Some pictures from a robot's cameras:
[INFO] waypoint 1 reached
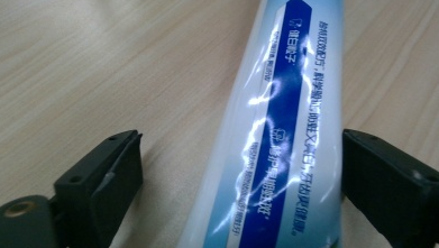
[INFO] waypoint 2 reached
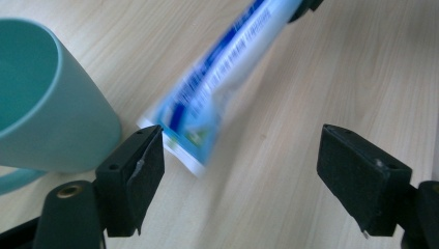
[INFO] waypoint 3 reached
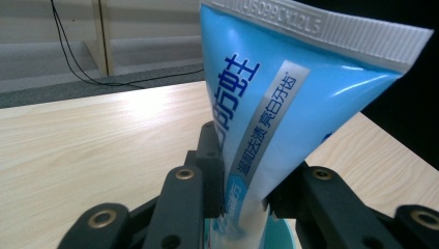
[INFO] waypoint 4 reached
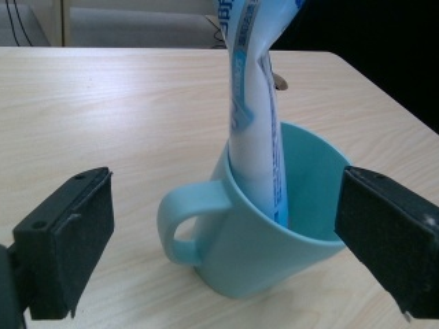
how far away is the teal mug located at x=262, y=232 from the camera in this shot 14.4 cm
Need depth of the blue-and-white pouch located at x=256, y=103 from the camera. 12.4 cm
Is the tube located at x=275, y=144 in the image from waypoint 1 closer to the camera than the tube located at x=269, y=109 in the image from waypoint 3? no
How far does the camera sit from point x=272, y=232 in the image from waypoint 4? 14.1 cm
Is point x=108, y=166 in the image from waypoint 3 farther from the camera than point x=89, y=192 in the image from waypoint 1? yes
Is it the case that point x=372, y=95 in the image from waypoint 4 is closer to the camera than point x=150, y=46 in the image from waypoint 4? yes
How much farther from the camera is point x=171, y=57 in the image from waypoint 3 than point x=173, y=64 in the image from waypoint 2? 148.6 cm
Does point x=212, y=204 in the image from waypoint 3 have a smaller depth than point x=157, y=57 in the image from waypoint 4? yes
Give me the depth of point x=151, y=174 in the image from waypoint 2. 8.4 cm
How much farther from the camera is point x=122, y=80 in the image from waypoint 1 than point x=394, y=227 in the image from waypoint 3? 6.5 cm
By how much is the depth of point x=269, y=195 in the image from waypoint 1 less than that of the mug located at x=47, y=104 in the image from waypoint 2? 3.7 cm
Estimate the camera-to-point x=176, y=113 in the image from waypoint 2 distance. 16.0 cm
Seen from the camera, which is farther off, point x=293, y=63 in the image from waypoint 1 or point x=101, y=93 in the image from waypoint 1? point x=101, y=93 in the image from waypoint 1
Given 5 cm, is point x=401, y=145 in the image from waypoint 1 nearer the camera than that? no
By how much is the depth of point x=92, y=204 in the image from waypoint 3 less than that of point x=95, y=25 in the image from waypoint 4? 133.7 cm
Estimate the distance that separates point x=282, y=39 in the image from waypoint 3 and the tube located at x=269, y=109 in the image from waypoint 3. 1.9 cm
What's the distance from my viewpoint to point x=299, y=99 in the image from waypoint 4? 44.6 cm
